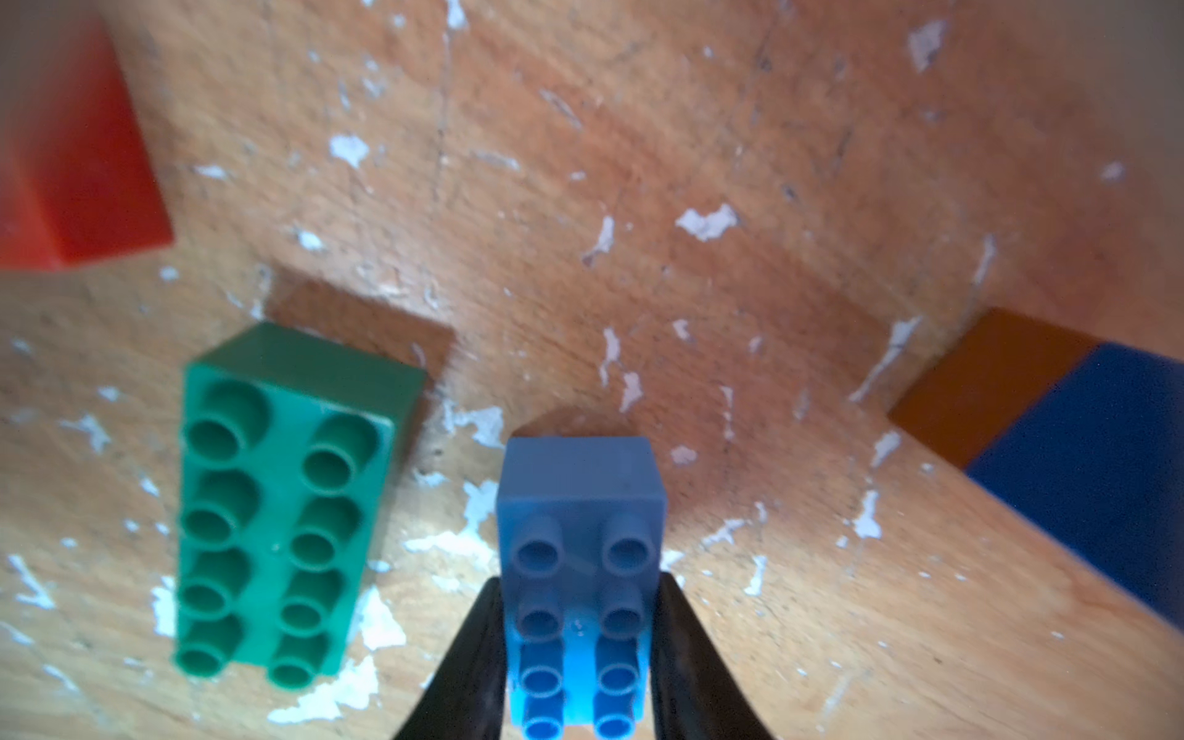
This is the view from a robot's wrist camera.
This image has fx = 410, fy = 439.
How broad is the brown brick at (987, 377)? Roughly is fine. 19 millimetres.
